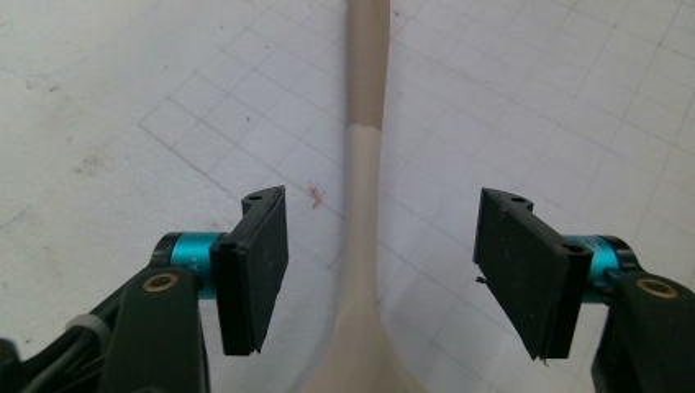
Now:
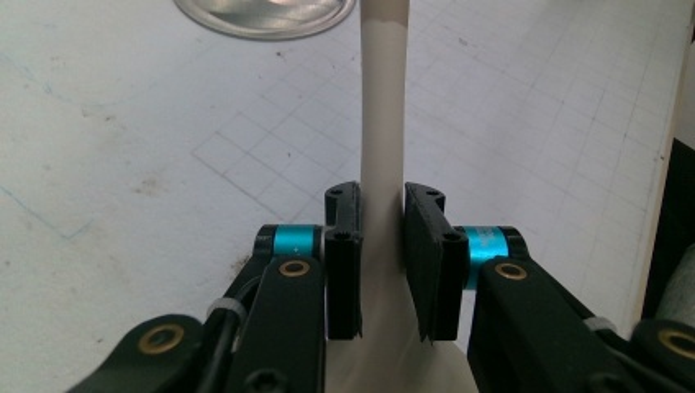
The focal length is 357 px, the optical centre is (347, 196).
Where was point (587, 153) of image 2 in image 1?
[645, 93]
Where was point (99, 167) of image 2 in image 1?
[40, 146]
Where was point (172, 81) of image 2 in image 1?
[124, 40]
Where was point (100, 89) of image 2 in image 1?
[46, 56]
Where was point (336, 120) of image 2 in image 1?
[309, 72]
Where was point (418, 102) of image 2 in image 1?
[414, 41]
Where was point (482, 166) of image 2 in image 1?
[492, 119]
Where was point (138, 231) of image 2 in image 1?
[76, 217]
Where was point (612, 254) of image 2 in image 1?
[669, 232]
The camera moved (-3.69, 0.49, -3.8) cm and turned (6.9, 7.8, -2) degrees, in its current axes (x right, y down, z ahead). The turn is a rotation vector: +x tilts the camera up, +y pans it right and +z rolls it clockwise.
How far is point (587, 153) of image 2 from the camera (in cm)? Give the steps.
Match in image 1: (645, 93)
Lens distortion: small
Without the rotation = (645, 93) rotated by (-6.9, -7.8, 2) degrees = (567, 154)
Disparity in x = 567 - 587 = -20 px
Pixels from centre = 567 - 347 = 220 px
Depth = (focal length * move right - pixels from centre * move ahead) / disparity = (357 * (-3.69) - 220 * (-3.8)) / (-20) = (-1317.33 - (-836)) / (-20) = -481.33 / (-20) = 24.1 cm
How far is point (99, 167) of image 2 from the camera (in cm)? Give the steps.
Match in image 1: (40, 146)
Lens distortion: small
Without the rotation = (40, 146) rotated by (-6.9, -7.8, 2) degrees = (-50, 172)
Disparity in x = -50 - 99 = -149 px
Pixels from centre = -50 - 347 = -397 px
Depth = (focal length * move right - pixels from centre * move ahead) / disparity = (357 * (-3.69) - (-397) * (-3.8)) / (-149) = (-1317.33 - 1508.6) / (-149) = -2825.93 / (-149) = 19.0 cm
